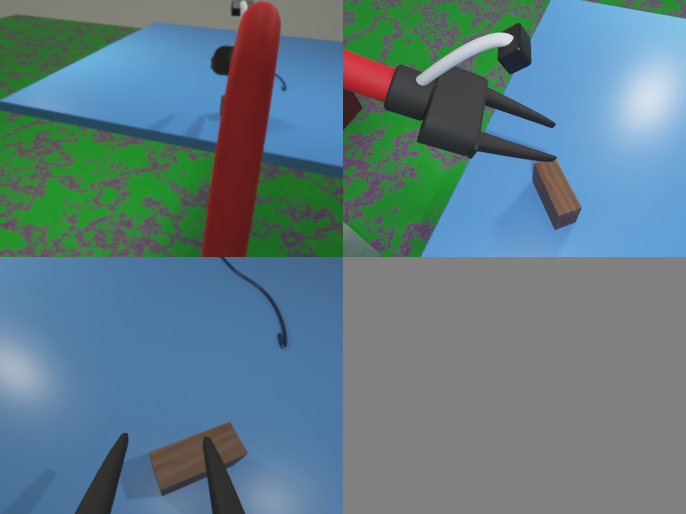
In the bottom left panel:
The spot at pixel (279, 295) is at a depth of 448 millimetres.
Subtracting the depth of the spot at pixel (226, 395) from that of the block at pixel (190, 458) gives -106 millimetres.
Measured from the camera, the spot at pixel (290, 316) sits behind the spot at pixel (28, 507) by 180 millimetres.
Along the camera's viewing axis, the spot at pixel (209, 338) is 377 millimetres out.
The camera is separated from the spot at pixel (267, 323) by 401 millimetres.
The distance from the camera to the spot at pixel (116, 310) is 413 millimetres.
